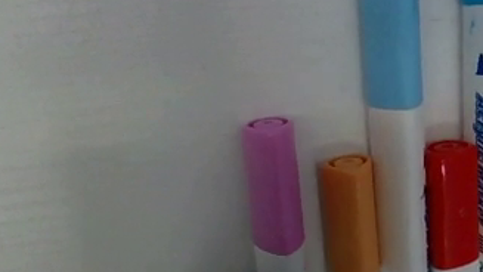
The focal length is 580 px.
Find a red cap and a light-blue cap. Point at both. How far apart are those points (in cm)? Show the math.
Red cap: at (449, 158), depth ≈ 13.6 cm
Light-blue cap: at (390, 33), depth ≈ 12.6 cm
Difference in the image plane ≈ 3.1 cm
Depth difference = 13.6 − 12.6 = 1.0 cm
Straight-line distance = √(difference in the image plane² + depth difference²) = √(3.1² + 1.0²) = 3.3 cm
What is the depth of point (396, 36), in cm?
12.6
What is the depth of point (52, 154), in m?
0.130
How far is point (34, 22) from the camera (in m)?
0.119
